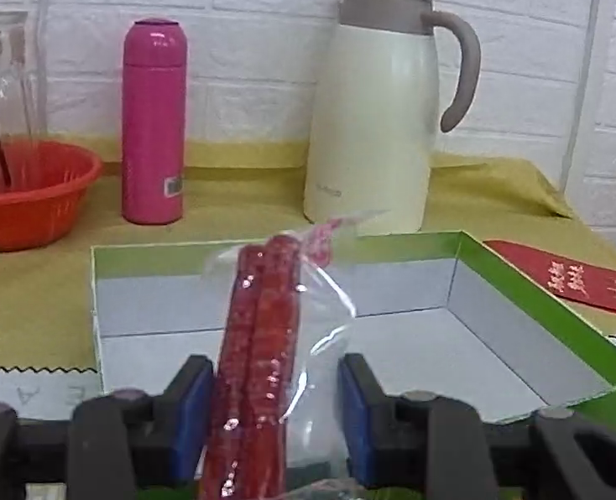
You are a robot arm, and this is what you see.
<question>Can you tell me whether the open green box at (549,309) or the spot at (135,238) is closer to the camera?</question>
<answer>open green box at (549,309)</answer>
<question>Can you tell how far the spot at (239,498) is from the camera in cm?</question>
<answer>11.8</answer>
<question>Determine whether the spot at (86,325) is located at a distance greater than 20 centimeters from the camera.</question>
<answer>yep</answer>
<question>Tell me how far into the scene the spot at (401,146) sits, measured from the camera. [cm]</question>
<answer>60.8</answer>
